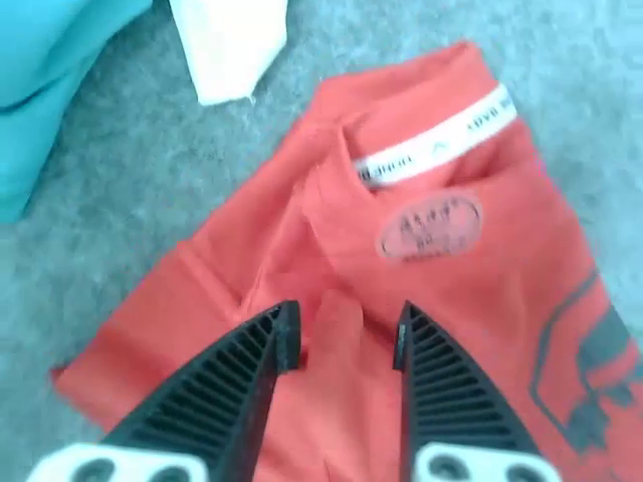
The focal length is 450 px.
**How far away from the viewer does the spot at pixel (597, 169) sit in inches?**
6.9

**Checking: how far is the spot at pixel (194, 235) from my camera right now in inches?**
6.5

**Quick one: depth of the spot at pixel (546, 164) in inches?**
6.8

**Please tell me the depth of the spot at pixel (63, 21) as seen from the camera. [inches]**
4.8

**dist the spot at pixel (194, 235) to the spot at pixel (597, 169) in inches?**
6.1

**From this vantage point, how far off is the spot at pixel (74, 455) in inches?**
2.8

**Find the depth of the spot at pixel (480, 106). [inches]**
5.9

